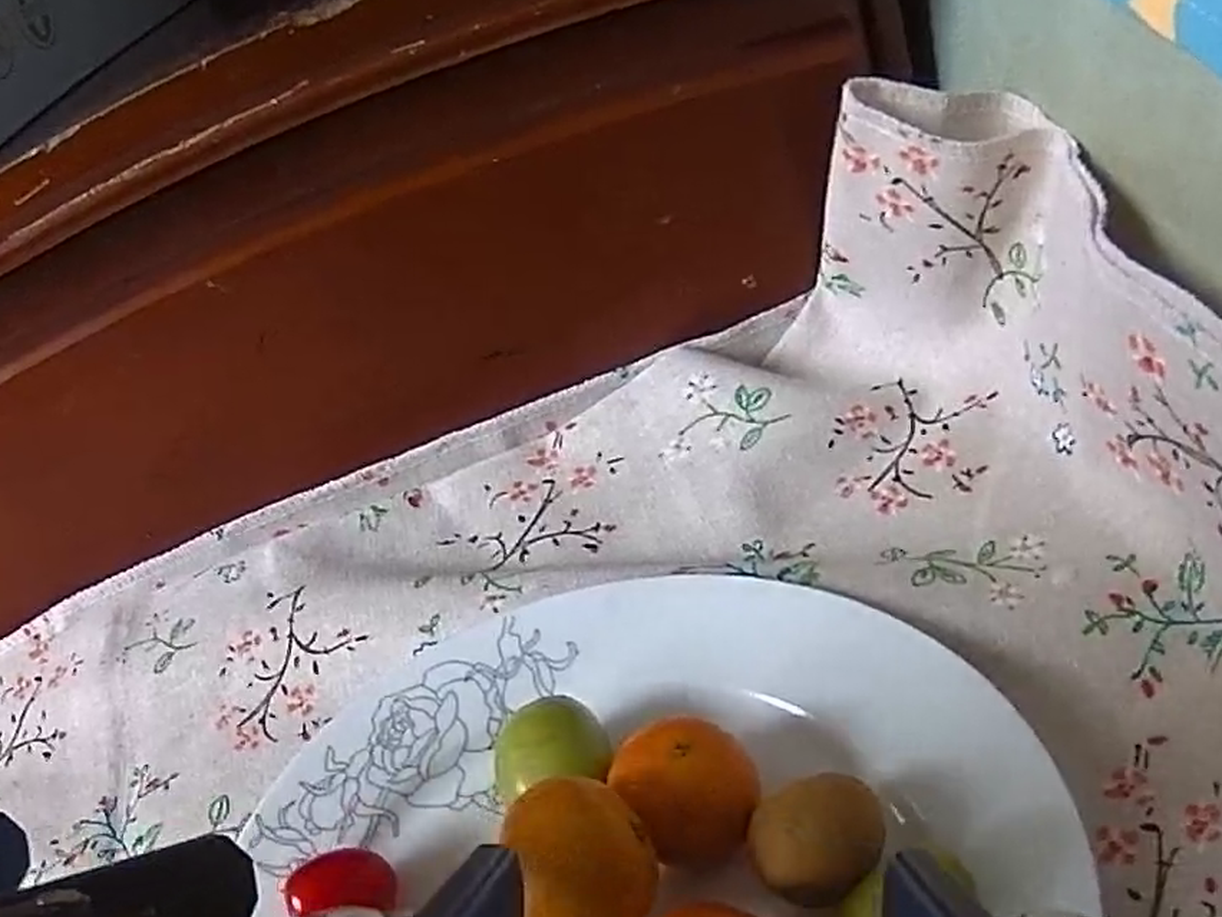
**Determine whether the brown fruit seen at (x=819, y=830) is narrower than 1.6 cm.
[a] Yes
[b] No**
b

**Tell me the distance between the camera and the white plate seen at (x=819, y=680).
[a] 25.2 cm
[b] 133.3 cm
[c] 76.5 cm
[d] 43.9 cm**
a

